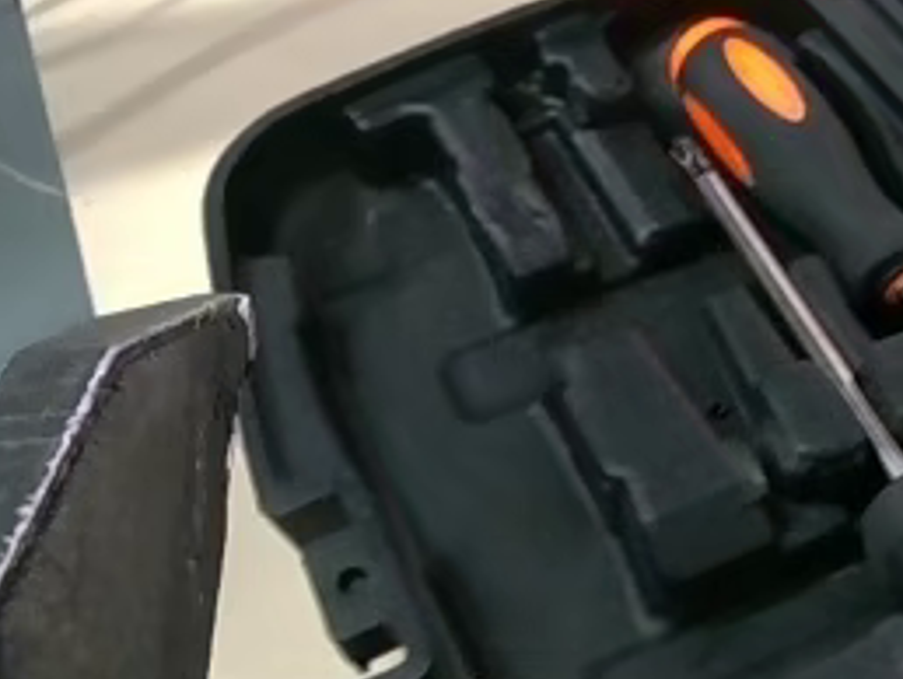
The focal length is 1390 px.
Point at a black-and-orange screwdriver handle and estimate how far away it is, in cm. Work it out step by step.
Location: (761, 117)
Opposite edges: (755, 194), (843, 124)
Apparent span = √((843 − 755)² + (194 − 124)²) = 112 px
Actual span ≈ 2.2 cm
Depth = focal length × actual span / apparent span = 1390 × 2.2 / 112 = 27.3 cm
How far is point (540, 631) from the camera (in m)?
0.23
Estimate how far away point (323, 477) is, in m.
0.23
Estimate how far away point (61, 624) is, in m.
0.06
